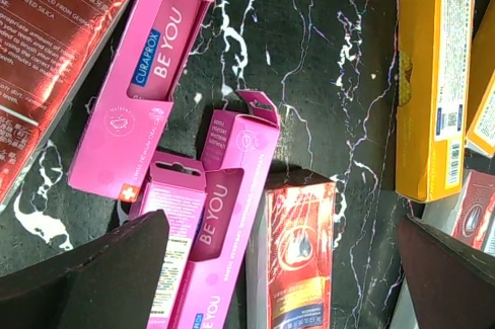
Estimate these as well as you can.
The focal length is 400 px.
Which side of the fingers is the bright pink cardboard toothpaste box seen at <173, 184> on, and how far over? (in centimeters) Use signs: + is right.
-6.7
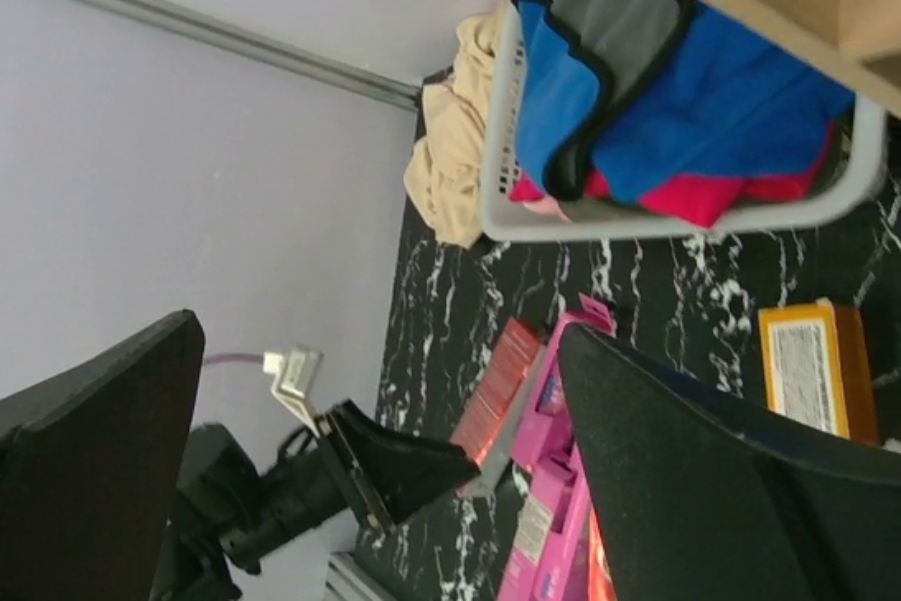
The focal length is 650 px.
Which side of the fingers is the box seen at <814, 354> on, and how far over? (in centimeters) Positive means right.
+28.3
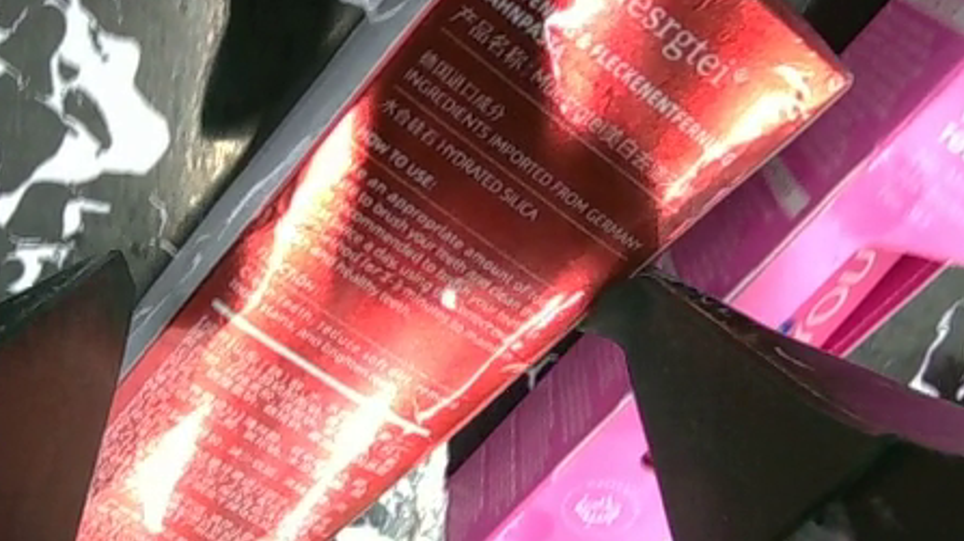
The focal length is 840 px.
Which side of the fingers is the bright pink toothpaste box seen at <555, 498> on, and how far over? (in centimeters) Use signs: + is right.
+3.6
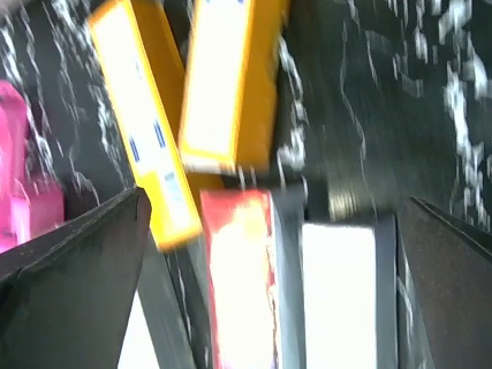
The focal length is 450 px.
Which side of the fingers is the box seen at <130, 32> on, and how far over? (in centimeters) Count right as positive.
-10.4
